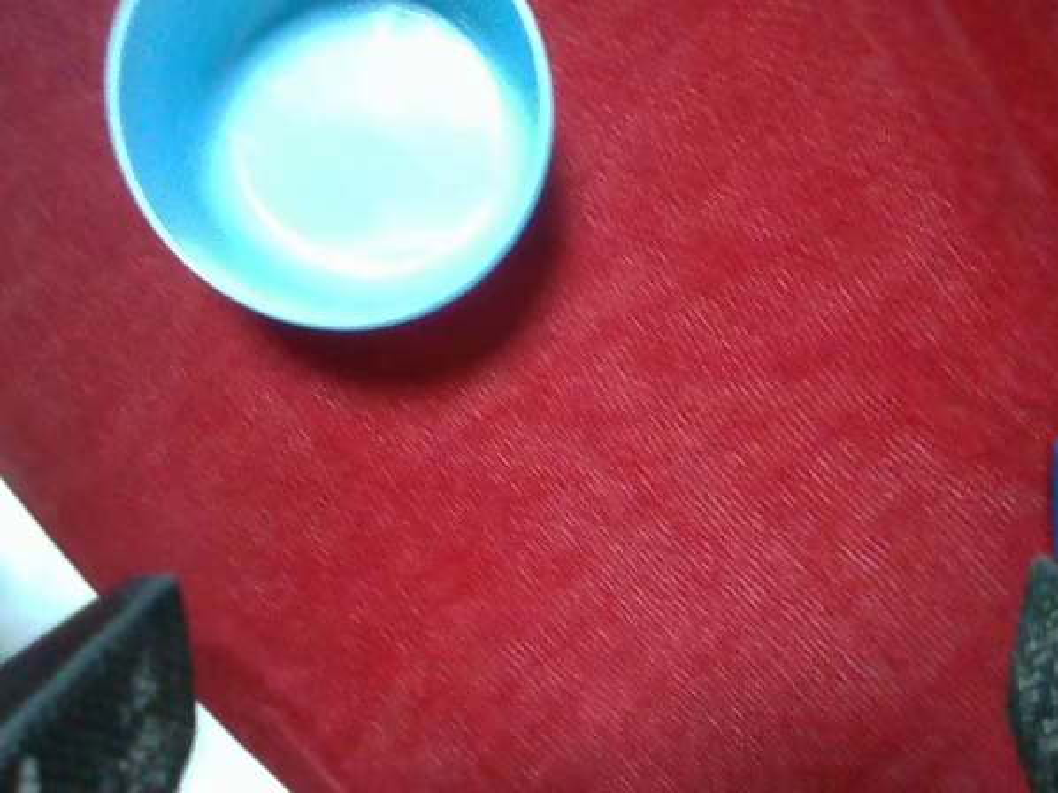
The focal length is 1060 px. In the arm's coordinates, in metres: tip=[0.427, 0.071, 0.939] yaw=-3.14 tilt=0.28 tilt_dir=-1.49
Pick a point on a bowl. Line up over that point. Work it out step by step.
Bowl: at (331, 110)
Going straight down, the gripper lands at: (591, 393)
Gap right in the image ≈ -0.078 m
Gap up in the image ≈ 0.088 m
Image right, in the arm's axes = (cos(yaw), sin(yaw)) = (cos(-3.14), sin(-3.14)) = (-1.000, -0.002)
Image up, in the arm's axes = (-sin(yaw), cos(yaw)) = (0.002, -1.000)
Move = gap right · image right + gap up · image up = -0.078 · (-1.000, -0.002) + 0.088 · (0.002, -1.000) = (0.078, -0.088) m
Target = tip + move = (0.427, 0.071) + (0.078, -0.088) = (0.505, -0.017) m
Distance to move = √(0.078² + (-0.088)²) = 0.118 m
Lined up before the move (within 0.02 m)? 0.118 ≥ 0.02, so no
